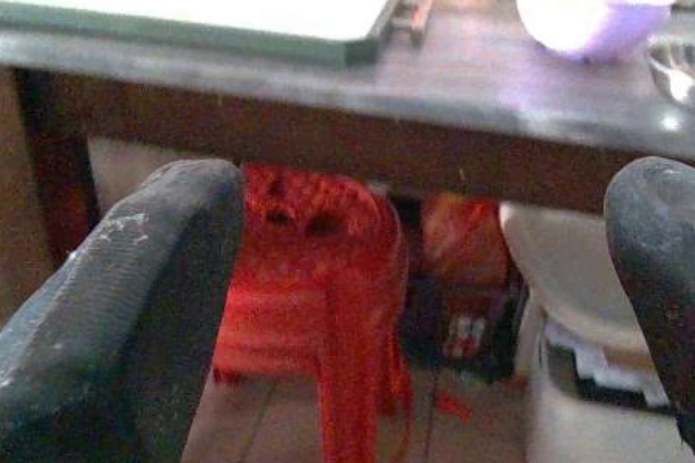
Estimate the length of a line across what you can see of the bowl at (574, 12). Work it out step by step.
Real size ≈ 11.6 cm
Endpoints: (518, 7), (662, 22)
Size in pixels = sqrt((662 - 518)^2 + (22 - 7)^2) = 145 px
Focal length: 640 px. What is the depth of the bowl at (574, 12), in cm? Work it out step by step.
Depth = focal length * real size / size in pixels = 640 * 11.6 / 145 = 51.2 cm
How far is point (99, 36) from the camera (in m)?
0.489
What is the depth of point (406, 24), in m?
0.555
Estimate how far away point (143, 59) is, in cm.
45.7
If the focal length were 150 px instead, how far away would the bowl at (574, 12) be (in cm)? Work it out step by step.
Depth = focal length * real size / size in pixels = 150 * 11.6 / 145 = 12.0 cm
